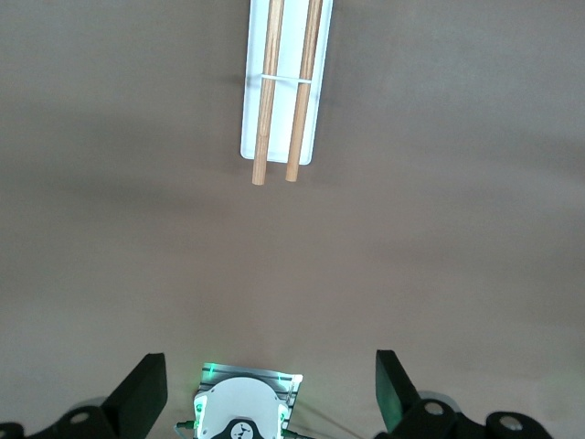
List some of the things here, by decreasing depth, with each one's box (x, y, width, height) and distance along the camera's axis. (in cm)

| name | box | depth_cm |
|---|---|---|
| white plastic tray | [240, 0, 93, 165] | 48.5 |
| wooden dowel | [252, 0, 32, 185] | 38.2 |
| wooden dowel | [285, 0, 38, 182] | 38.2 |

